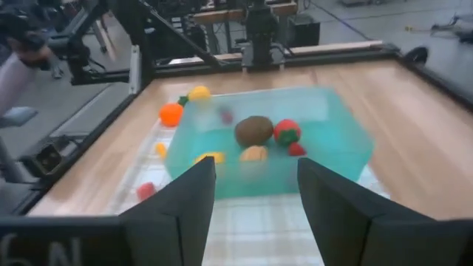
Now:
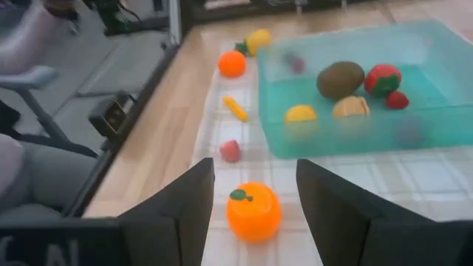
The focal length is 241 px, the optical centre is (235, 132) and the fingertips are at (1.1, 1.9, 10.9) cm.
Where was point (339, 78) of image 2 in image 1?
[249, 130]
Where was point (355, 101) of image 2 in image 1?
[256, 149]
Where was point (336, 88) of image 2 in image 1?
[247, 138]
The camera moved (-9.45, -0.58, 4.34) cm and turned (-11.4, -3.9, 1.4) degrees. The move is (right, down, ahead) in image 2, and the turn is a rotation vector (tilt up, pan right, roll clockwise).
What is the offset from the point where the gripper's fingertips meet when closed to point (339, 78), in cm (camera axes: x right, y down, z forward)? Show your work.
Match in image 1: (249, 130)
Lens distortion: small
Corrected for the turn = (249, 130) rotated by (11.4, 3.9, -1.4) degrees = (265, 81)
Shift in x = 265 - 339 = -74 px
Pixels from centre = 265 - 235 = 30 px
Depth = (focal length * move right - pixels from centre * move ahead) / shift = (241 * (-9.45) - 30 * 4.34) / (-74) = (-2277.45 - 130.2) / (-74) = -2407.65 / (-74) = 32.5 cm
Right of the camera ≈ 14.3 cm
Down from the camera ≈ -7.4 cm
Offset = (right, down, depth) - fingertips = (14.3, -7.4, 32.5) - (1.1, 1.9, 10.9) = (13.2, -9.3, 21.6) cm
Between the fingers? no
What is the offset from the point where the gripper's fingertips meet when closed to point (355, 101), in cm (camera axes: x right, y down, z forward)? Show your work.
Match in image 1: (256, 149)
Lens distortion: small
Corrected for the turn = (256, 149) rotated by (11.4, 3.9, -1.4) degrees = (273, 100)
Shift in x = 273 - 355 = -82 px
Pixels from centre = 273 - 235 = 38 px
Depth = (focal length * move right - pixels from centre * move ahead) / shift = (241 * (-9.45) - 38 * 4.34) / (-82) = (-2277.45 - 164.92) / (-82) = -2442.37 / (-82) = 29.8 cm
Right of the camera ≈ 15.0 cm
Down from the camera ≈ -3.9 cm
Offset = (right, down, depth) - fingertips = (15.0, -3.9, 29.8) - (1.1, 1.9, 10.9) = (13.9, -5.8, 18.9) cm
Between the fingers? no
